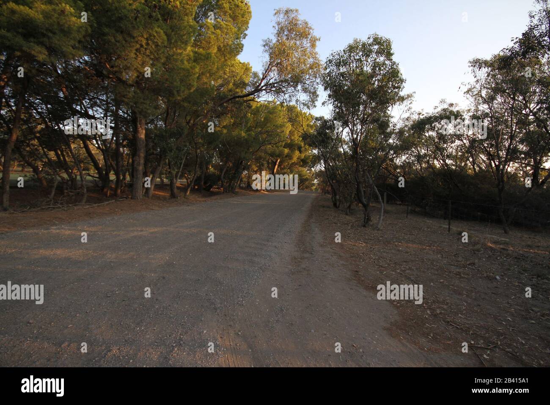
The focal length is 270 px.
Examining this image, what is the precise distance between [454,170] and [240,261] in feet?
68.1

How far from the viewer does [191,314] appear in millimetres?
3299

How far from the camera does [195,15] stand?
14.8 meters

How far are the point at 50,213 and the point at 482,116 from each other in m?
19.7

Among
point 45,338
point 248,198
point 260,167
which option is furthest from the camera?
point 260,167

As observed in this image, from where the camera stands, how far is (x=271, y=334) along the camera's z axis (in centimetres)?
301

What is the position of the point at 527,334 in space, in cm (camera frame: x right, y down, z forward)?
(318, 166, 339)

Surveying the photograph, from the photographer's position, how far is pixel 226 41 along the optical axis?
53.2 feet

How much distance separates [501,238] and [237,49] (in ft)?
55.7

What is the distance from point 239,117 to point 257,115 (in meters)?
8.91

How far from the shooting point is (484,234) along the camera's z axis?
12.2 meters

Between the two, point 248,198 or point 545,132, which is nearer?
point 545,132

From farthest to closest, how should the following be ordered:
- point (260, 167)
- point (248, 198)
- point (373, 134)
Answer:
point (260, 167), point (248, 198), point (373, 134)

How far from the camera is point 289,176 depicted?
62.4m

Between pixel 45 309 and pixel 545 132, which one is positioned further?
pixel 545 132

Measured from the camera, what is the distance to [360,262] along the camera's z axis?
6484mm

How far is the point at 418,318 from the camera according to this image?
12.3 feet

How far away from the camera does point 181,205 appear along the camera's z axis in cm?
1597

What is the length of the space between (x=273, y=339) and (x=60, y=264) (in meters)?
4.14

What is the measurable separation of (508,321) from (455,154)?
18459mm

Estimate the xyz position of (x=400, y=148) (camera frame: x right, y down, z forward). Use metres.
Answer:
(5.52, -2.39, 11.81)

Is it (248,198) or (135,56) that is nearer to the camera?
(135,56)

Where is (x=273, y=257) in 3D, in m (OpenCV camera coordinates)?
(-0.02, 1.28, 6.28)
